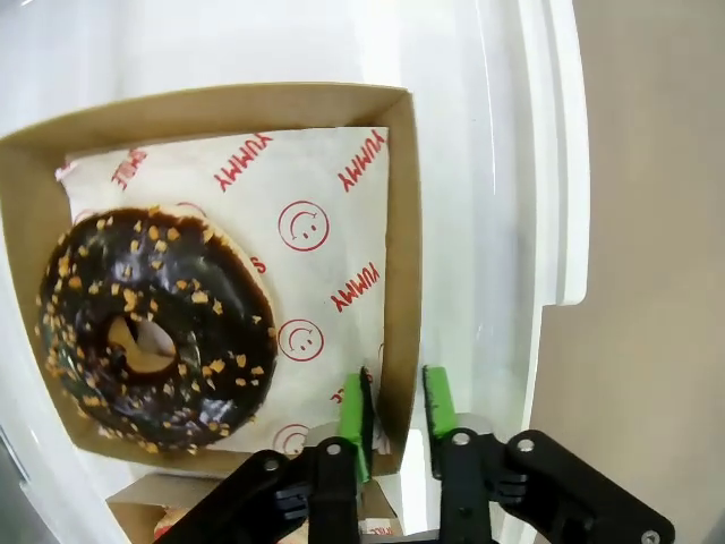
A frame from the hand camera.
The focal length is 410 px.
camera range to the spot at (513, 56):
0.116 meters.
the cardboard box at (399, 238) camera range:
0.132 meters.
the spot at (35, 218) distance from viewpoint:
0.117 meters.
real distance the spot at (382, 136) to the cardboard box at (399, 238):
0.034 meters.
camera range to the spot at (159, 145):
0.130 meters.
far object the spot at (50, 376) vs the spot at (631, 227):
The spot at (631, 227).
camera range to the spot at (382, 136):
0.129 meters.
